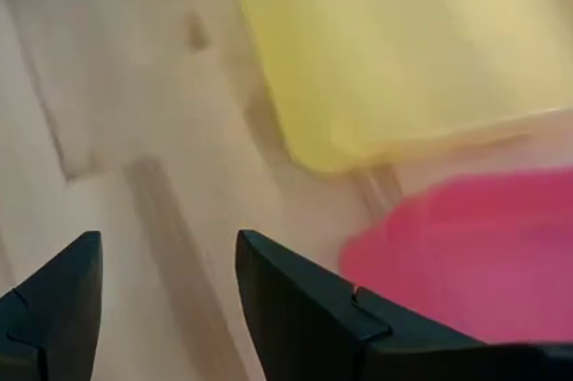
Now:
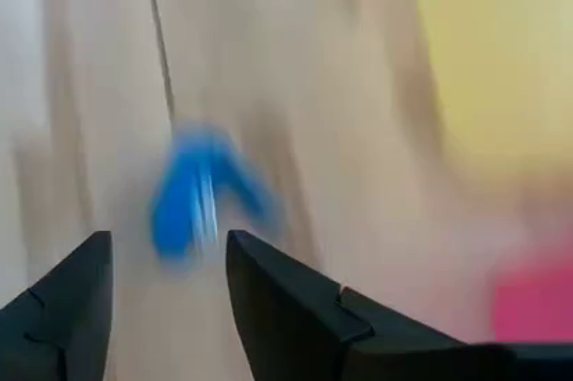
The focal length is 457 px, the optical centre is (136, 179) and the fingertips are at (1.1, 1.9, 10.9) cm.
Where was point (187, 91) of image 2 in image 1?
[76, 150]
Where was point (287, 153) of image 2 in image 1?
[167, 193]
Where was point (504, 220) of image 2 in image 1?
[342, 209]
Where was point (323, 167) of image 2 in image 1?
[198, 197]
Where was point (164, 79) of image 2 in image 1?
[55, 145]
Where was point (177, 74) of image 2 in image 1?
[65, 138]
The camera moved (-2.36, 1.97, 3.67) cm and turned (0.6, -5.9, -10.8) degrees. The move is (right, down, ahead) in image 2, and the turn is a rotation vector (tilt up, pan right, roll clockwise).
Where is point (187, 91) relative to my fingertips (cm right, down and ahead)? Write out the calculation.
Same point in image 1: (76, 150)
Lens distortion: small
Corrected for the turn = (76, 150) rotated by (-0.6, 5.9, 10.8) degrees = (129, 149)
Parallax in x = 129 − 187 = -58 px
Pixels from centre = 129 − 136 = -7 px
Depth = (focal length × move right − pixels from centre × move ahead) / parallax = (457 × (-2.36) − (-7) × 3.67) / (-58) = (-1078.52 − (-25.69)) / (-58) = -1052.83 / (-58) = 18.2 cm
Right of the camera = (x − centre x) × depth / focal length = (187 − 136) × 18.2 / 457 = 2.0 cm
Down from the camera = (y − centre y) × depth / focal length = (91 − 179) × 18.2 / 457 = -3.5 cm
From the fingertips = (right, down, depth) − fingertips = (2.0, -3.5, 18.2) − (1.1, 1.9, 10.9) = (0.9, -5.4, 7.3) cm
If I closed now, would that point be between the fingertips? no
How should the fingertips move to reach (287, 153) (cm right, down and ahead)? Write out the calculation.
Same point in image 1: (167, 193)
Lens distortion: small
Corrected for the turn = (167, 193) rotated by (-0.6, 5.9, 10.8) degrees = (211, 208)
Parallax in x = 211 − 287 = -76 px
Pixels from centre = 211 − 136 = 75 px
Depth = (focal length × move right − pixels from centre × move ahead) / parallax = (457 × (-2.36) − 75 × 3.67) / (-76) = (-1078.52 − 275.25) / (-76) = -1353.77 / (-76) = 17.8 cm
Right of the camera = (x − centre x) × depth / focal length = (287 − 136) × 17.8 / 457 = 5.9 cm
Down from the camera = (y − centre y) × depth / focal length = (153 − 179) × 17.8 / 457 = -1.0 cm
From the fingertips = (right, down, depth) − fingertips = (5.9, -1.0, 17.8) − (1.1, 1.9, 10.9) = (4.8, -2.9, 6.9) cm
If I closed now, would that point be between the fingertips? no
